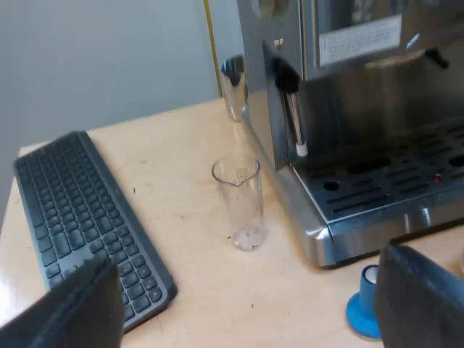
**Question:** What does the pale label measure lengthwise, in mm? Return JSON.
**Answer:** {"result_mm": 69}

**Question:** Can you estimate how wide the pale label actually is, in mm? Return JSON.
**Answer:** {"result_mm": 26}

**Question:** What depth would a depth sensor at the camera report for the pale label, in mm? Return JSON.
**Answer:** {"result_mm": 348}

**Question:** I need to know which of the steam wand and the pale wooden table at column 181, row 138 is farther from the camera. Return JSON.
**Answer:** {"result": "pale wooden table"}

